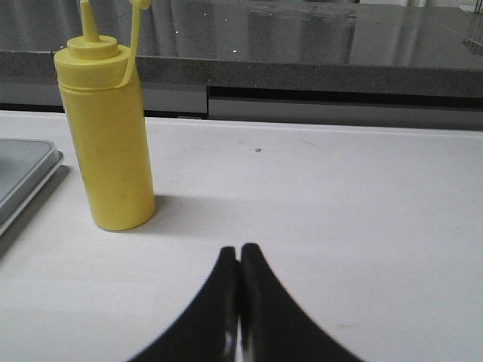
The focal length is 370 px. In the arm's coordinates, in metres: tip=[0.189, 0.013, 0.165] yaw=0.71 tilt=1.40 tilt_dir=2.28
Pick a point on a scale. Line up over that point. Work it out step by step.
Scale: at (23, 178)
Where the gripper would land: below the picture
Offset right in the picture ~ -0.220 m
Offset up in the picture ~ 0.232 m
Picture right, in the arm's axes = (cos(yaw), sin(yaw)) = (cos(0.71), sin(0.71)) = (0.758, 0.652)
Picture up, in the arm's axes = (-sin(yaw), cos(yaw)) = (-0.652, 0.758)
Move = offset right * picture right + offset up * picture up = -0.220 * (0.758, 0.652) + 0.232 * (-0.652, 0.758) = (-0.318, 0.032) m
Target = tip + move = (0.189, 0.013) + (-0.318, 0.032) = (-0.129, 0.045) m
Length of the move = sqrt((-0.318)**2 + 0.032**2) = 0.320 m
Lined up already (within 0.02 m)? 0.320 >= 0.02, so no
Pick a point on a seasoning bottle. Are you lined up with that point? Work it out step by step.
Seasoning bottle: at (108, 136)
Where the gripper would land: below the picture
Offset right in the picture ~ -0.112 m
Offset up in the picture ~ 0.192 m
Picture right, in the arm's axes = (cos(yaw), sin(yaw)) = (cos(0.71), sin(0.71)) = (0.758, 0.652)
Picture up, in the arm's axes = (-sin(yaw), cos(yaw)) = (-0.652, 0.758)
Move = offset right * picture right + offset up * picture up = -0.112 * (0.758, 0.652) + 0.192 * (-0.652, 0.758) = (-0.210, 0.073) m
Target = tip + move = (0.189, 0.013) + (-0.210, 0.073) = (-0.021, 0.086) m
Length of the move = sqrt((-0.210)**2 + 0.073**2) = 0.222 m
Lined up (within 0.02 m)? 0.222 >= 0.02, so no
